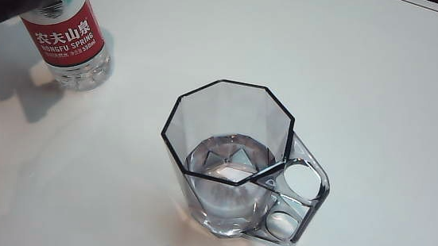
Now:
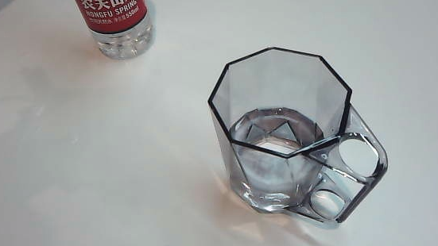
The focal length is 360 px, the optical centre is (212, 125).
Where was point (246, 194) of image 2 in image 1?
[205, 221]
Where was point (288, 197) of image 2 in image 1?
[245, 220]
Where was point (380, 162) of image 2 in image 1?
[322, 185]
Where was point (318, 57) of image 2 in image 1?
[264, 88]
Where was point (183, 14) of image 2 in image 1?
[141, 45]
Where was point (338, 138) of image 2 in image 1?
[283, 164]
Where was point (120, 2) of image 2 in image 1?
[76, 37]
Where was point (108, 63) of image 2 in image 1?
[66, 95]
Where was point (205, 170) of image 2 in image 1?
[165, 198]
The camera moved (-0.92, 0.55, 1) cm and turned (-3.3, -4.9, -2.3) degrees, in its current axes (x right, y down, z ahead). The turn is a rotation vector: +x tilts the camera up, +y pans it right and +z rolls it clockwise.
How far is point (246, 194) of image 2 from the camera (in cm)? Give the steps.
Match in image 1: (205, 221)
Lens distortion: small
Without the rotation = (205, 221) rotated by (3.3, 4.9, 2.3) degrees = (232, 199)
Shift in x = 232 - 246 = -14 px
Pixels from centre = 232 - 212 = 20 px
Depth = (focal length * move right - pixels from centre * move ahead) / shift = (360 * (-0.92) - 20 * 1) / (-14) = (-331.2 - 20) / (-14) = -351.2 / (-14) = 25.1 cm
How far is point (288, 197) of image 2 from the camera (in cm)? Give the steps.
Match in image 1: (245, 220)
Lens distortion: small
Without the rotation = (245, 220) rotated by (3.3, 4.9, 2.3) degrees = (272, 201)
Shift in x = 272 - 288 = -16 px
Pixels from centre = 272 - 212 = 60 px
Depth = (focal length * move right - pixels from centre * move ahead) / shift = (360 * (-0.92) - 60 * 1) / (-16) = (-331.2 - 60) / (-16) = -391.2 / (-16) = 24.4 cm
